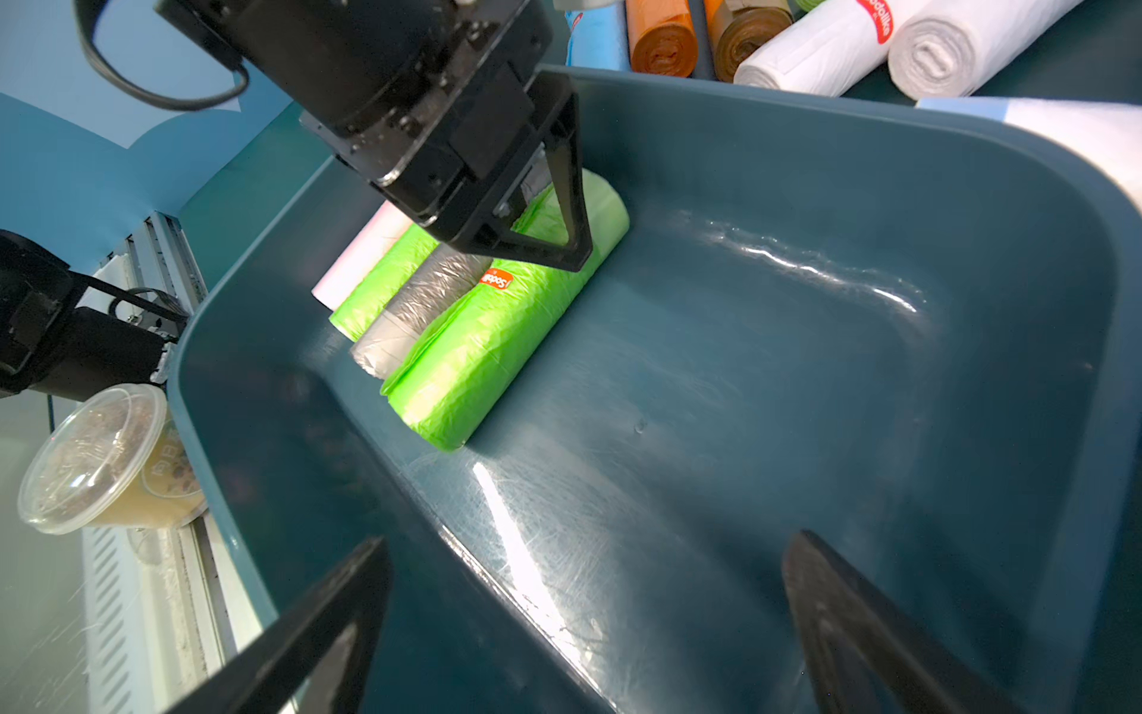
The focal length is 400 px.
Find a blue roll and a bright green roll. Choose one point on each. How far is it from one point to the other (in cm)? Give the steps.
Blue roll: pixel (596, 46), depth ≈ 28.4 cm
Bright green roll: pixel (466, 360), depth ≈ 19.0 cm
Offset across the image ≈ 21.5 cm
Depth offset = 28.4 − 19.0 = 9.4 cm
Straight-line distance = √(offset across the image² + depth offset²) = √(21.5² + 9.4²) = 23.5 cm
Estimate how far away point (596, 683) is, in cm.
15.6
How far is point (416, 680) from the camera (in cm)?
14.0
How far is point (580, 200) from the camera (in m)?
0.167
